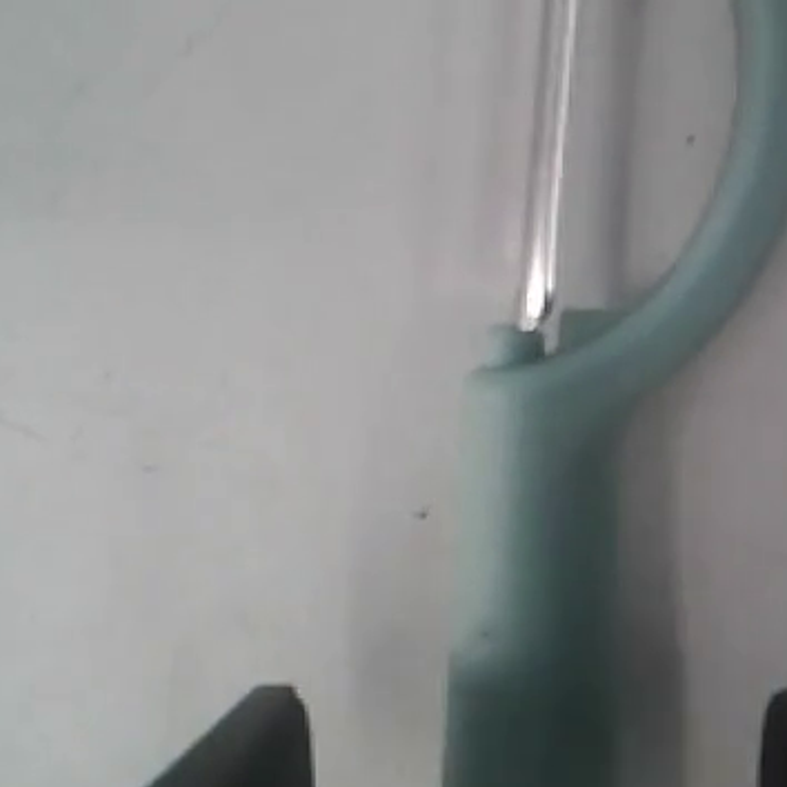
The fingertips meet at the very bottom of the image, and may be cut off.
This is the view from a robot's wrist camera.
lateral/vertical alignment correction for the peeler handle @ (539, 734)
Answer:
Right 0.1 in; up 0.2 in.
